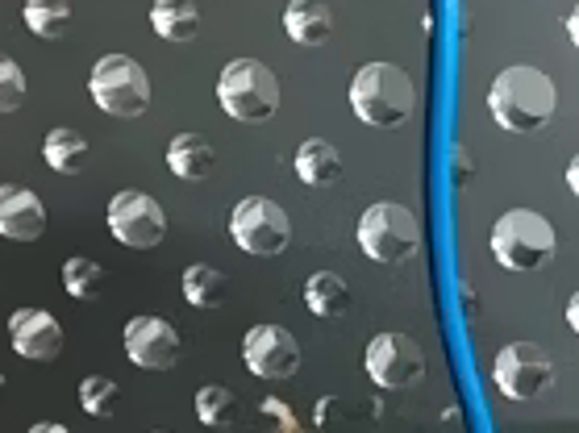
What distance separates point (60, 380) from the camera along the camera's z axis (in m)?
0.211

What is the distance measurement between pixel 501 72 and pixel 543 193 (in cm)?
1.7

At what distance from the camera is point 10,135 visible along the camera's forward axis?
201 millimetres

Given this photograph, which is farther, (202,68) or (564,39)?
(202,68)

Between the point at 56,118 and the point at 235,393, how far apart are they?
49mm

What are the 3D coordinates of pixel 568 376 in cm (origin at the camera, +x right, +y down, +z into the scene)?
(4.0, 2.3, 17.7)

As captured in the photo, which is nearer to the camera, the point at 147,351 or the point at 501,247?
the point at 501,247

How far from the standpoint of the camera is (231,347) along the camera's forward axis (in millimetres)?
197

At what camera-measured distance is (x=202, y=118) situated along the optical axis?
188mm

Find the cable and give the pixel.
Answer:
(443, 151)

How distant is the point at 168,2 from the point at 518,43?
51 millimetres

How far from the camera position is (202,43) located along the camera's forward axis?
0.185 meters

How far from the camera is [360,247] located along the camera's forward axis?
0.184m

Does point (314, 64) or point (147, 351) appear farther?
point (147, 351)

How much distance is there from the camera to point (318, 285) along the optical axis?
18.9cm

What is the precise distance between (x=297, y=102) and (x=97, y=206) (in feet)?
0.124

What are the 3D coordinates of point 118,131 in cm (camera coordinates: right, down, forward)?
(-2.5, -1.2, 19.4)

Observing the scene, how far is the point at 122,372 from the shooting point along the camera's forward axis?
20.6 centimetres
